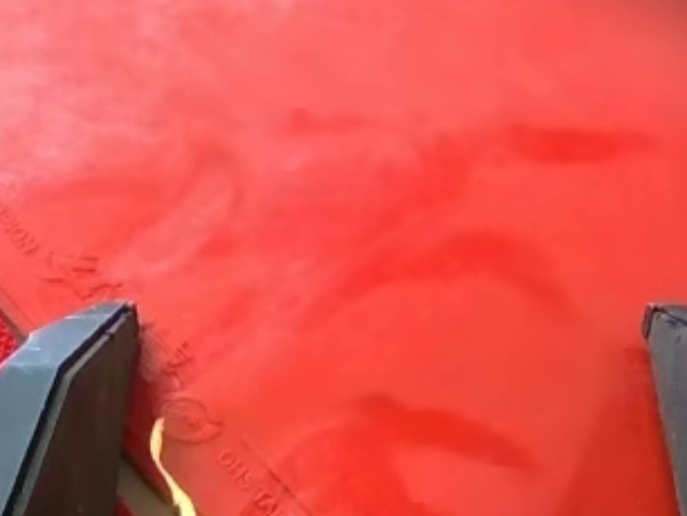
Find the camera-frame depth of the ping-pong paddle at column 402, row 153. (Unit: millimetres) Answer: 149
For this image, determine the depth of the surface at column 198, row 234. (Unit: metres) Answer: 0.137
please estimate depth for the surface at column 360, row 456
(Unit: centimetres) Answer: 12.1
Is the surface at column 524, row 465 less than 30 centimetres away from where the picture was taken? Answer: Yes
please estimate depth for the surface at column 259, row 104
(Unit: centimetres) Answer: 15.1
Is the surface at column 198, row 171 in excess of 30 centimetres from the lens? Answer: No
